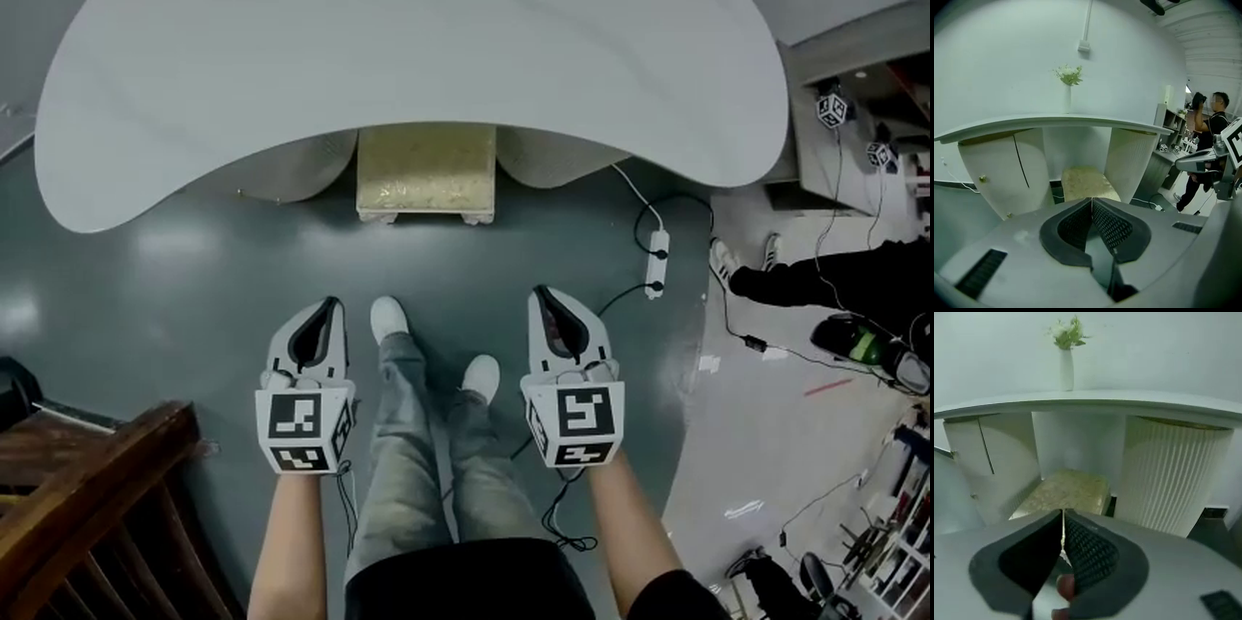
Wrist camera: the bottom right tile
Input: How far off is the stool at pixel (1066, 491) from whoever took this picture? Roughly is fine.
Output: ~529 millimeters
Input: How far off is the plant at pixel (1066, 360) from whoever took this picture? Roughly is fine.
Output: ~483 millimeters
Input: How far off is the surface at (1196, 431) from whoever took this picture? Roughly is fine.
Output: ~228 millimeters
Input: How far off is the surface at (1095, 386) from whoever took this picture? Roughly is fine.
Output: ~649 millimeters
Input: How far off is the surface at (1133, 440) from whoever took this picture? Roughly is fine.
Output: ~340 millimeters
